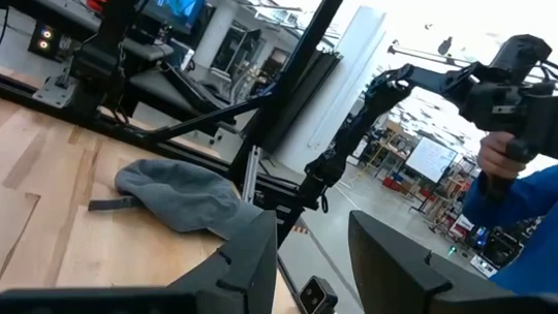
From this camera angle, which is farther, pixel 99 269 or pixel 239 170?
pixel 239 170

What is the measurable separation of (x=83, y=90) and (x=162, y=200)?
263mm

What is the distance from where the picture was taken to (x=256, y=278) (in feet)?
0.23

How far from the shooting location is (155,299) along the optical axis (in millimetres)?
35

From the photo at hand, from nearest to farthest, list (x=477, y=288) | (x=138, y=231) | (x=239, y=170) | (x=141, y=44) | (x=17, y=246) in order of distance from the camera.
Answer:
(x=477, y=288)
(x=17, y=246)
(x=138, y=231)
(x=239, y=170)
(x=141, y=44)

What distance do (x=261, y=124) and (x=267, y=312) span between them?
0.73 metres

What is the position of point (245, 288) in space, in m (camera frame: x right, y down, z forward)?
(-0.006, 0.024, 0.060)

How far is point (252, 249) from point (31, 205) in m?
0.37

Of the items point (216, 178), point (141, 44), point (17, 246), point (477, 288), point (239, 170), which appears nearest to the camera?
point (477, 288)

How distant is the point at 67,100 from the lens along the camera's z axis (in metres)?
0.56

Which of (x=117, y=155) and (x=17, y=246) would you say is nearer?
(x=17, y=246)

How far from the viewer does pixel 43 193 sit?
1.224 feet

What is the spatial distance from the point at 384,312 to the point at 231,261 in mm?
37

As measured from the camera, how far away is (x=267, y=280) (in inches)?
3.21

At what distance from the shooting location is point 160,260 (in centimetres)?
37.8

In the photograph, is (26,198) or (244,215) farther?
(244,215)

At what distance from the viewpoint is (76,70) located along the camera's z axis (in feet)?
1.78

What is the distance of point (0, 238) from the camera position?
299mm

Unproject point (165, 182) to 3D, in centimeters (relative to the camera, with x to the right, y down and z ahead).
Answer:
(-17.0, 3.8, 50.6)

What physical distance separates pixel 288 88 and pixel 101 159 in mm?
428

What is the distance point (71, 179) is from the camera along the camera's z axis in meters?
0.42

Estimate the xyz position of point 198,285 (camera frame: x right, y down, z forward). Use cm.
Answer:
(-1.5, 2.3, 6.0)

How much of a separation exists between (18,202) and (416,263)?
1.328ft
